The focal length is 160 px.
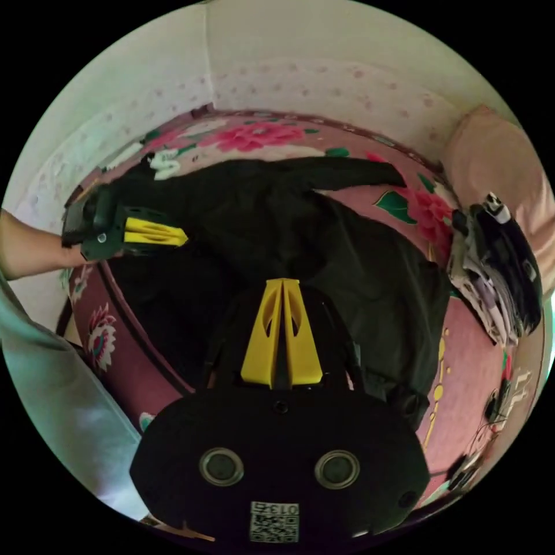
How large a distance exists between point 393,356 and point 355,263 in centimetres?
20.7

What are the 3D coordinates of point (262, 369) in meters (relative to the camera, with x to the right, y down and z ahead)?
(-0.006, 0.036, 0.063)

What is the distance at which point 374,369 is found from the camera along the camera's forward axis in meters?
0.244

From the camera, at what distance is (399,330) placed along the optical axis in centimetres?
26.6

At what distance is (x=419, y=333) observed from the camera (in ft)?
0.835

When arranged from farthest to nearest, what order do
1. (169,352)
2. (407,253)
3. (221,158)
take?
1. (221,158)
2. (407,253)
3. (169,352)

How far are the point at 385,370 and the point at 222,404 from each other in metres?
0.324

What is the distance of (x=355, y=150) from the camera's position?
70.9 cm

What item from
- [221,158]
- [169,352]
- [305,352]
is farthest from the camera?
[221,158]

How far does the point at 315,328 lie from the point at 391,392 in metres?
0.313

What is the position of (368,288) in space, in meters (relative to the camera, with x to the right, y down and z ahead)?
(0.189, 0.010, 0.307)

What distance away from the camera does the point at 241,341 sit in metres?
0.074

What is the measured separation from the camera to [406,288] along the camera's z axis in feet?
0.984

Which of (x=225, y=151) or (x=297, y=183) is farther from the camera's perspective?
(x=225, y=151)

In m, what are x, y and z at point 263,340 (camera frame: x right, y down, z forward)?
(-0.007, 0.027, 0.075)

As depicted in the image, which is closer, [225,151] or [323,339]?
[323,339]

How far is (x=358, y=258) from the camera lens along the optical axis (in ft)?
1.096

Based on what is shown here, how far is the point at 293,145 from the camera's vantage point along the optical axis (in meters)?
0.676

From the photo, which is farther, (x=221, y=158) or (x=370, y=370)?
(x=221, y=158)

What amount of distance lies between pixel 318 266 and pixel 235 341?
271 mm

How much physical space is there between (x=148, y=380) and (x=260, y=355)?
35.7cm

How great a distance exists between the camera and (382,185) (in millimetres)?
535

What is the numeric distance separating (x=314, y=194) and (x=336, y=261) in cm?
23.7
